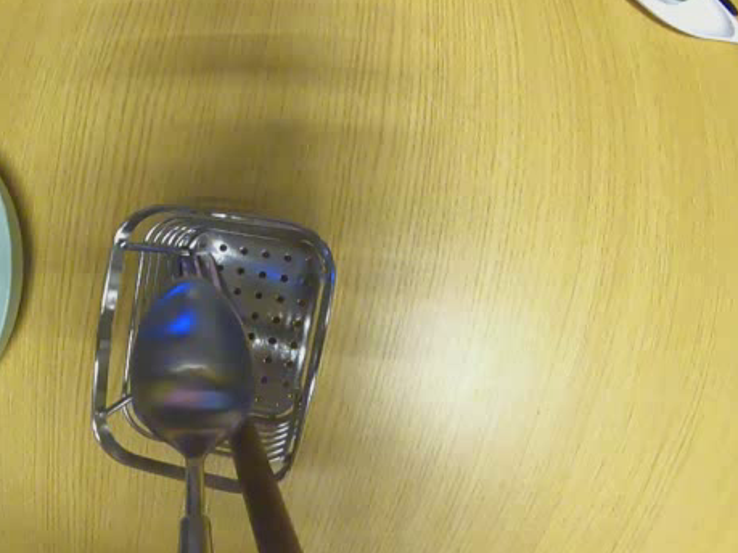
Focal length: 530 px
1. what depth is the spot at [626, 500] at
A rough figure will do.
about 28 cm
2. What depth does the camera see the spot at [63, 161] at? A rough figure will do.
about 25 cm
3. Camera-to-spot at [36, 285] range? A rough figure will do.
about 25 cm
4. From this vantage point, how far off is the spot at [221, 20]? A rough figure will do.
about 26 cm
5. Checking: how far is the spot at [299, 343] from my camera right now? A rough figure will do.
about 25 cm
6. In this picture, how far from the camera is the spot at [245, 518]? A rough figure will do.
about 27 cm
